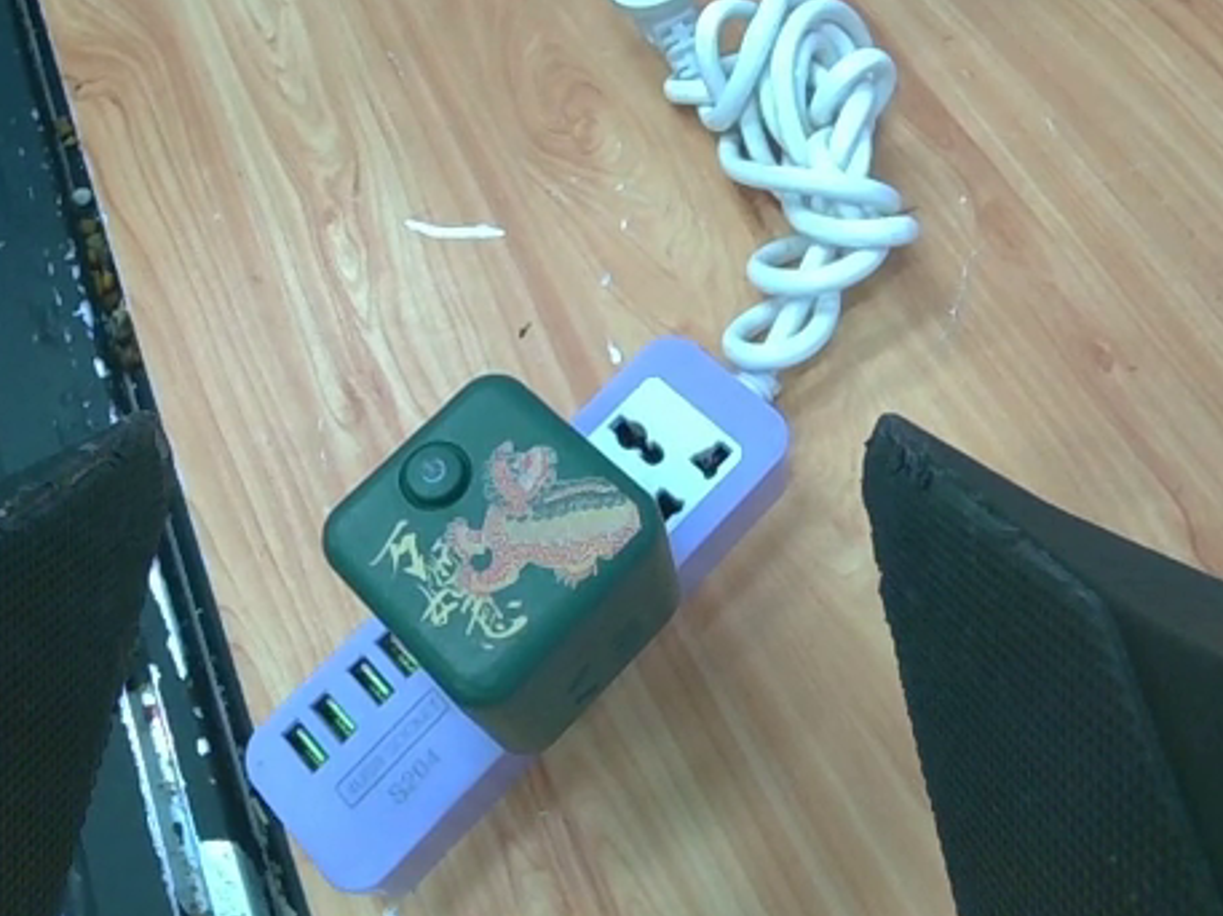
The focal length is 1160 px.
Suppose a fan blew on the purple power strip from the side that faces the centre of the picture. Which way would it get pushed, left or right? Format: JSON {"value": "left"}
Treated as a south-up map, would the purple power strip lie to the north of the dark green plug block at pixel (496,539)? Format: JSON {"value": "yes"}
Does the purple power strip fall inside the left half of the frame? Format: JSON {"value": "yes"}
